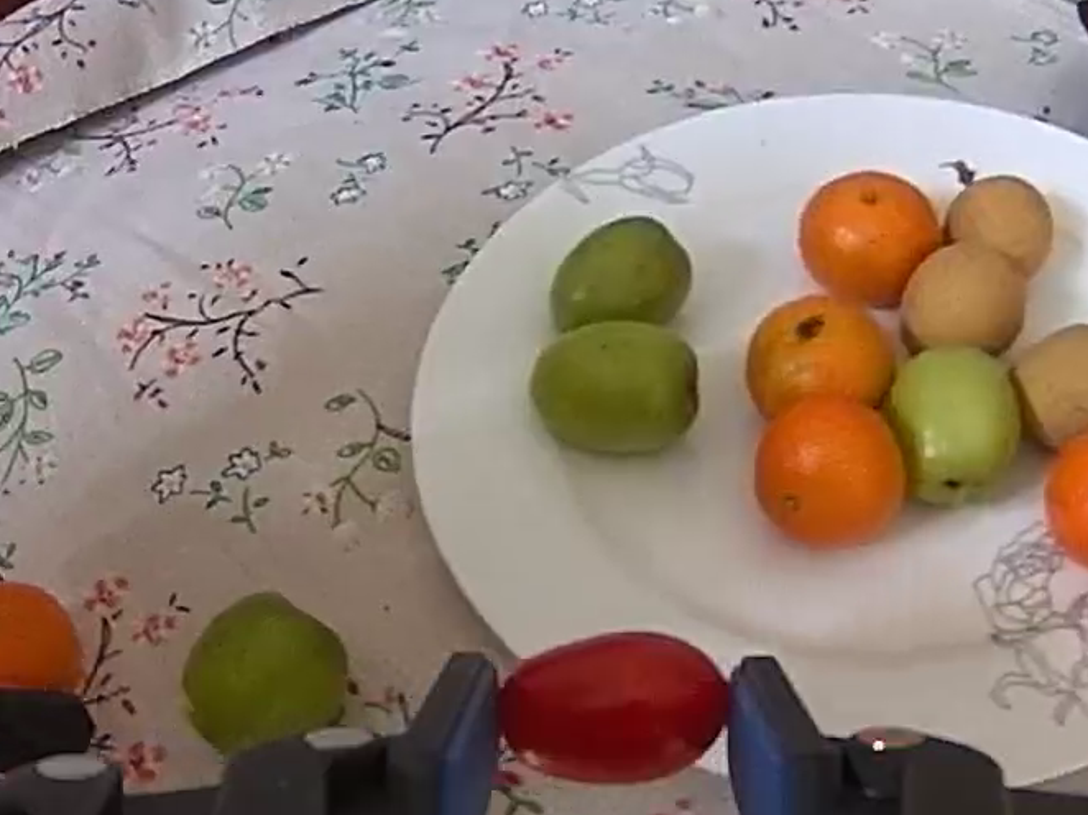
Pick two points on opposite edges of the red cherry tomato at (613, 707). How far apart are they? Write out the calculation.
True size ≈ 1.8 cm
Opposite edges: (613, 633), (613, 784)
Size in the image = 784 - 633 = 151 px
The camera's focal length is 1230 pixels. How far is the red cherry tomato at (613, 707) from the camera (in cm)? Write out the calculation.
Depth = focal length · true size / size in the image = 1230 · 1.8 / 151 = 14.7 cm
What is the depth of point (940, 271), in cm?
26.4
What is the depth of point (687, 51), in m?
0.387
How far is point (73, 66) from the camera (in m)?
0.380
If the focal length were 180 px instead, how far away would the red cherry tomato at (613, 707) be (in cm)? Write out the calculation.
Depth = focal length · true size / size in the image = 180 · 1.8 / 151 = 2.1 cm
